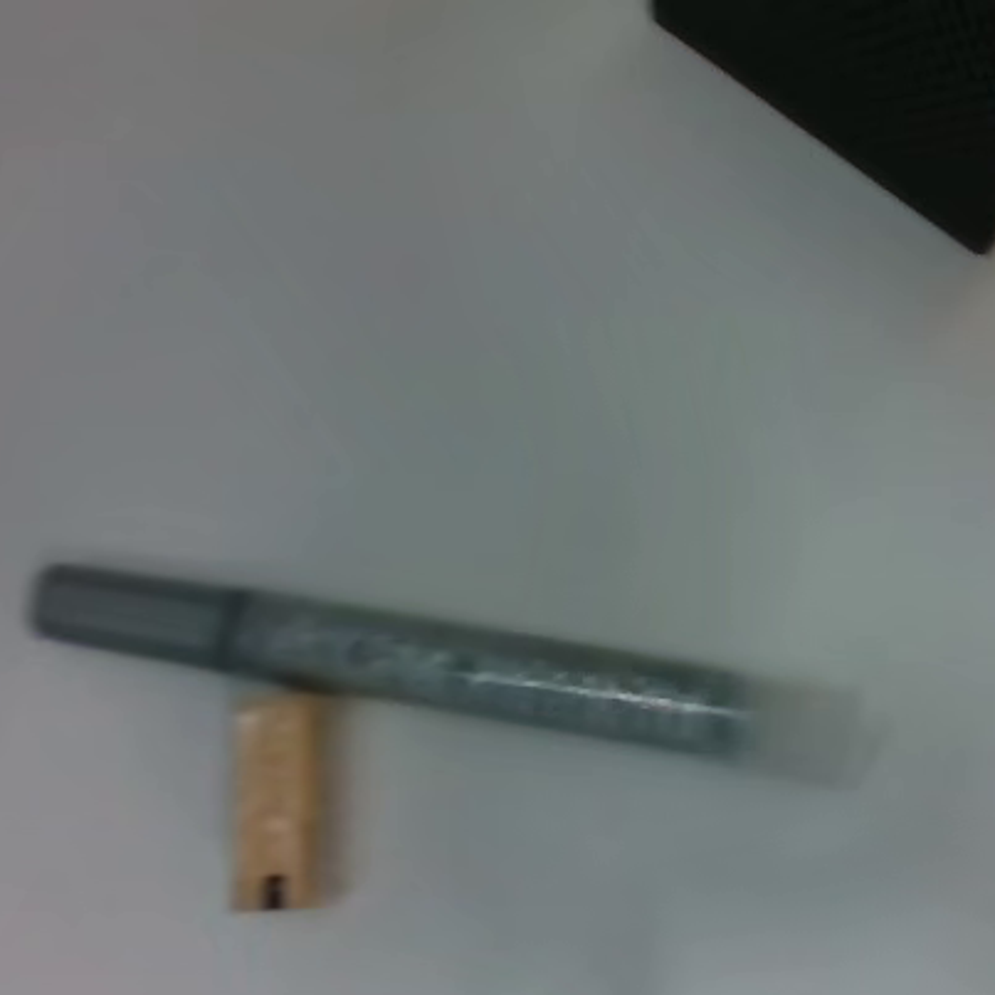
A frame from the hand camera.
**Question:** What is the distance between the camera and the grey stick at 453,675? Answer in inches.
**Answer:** approximately 9.1 inches

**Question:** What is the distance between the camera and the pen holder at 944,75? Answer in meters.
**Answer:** approximately 0.206 meters

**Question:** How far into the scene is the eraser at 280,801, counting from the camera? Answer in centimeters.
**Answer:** approximately 22.1 centimeters

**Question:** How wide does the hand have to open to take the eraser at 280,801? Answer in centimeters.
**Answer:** approximately 1.2 centimeters

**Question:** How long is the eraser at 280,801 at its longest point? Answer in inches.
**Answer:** approximately 1.2 inches

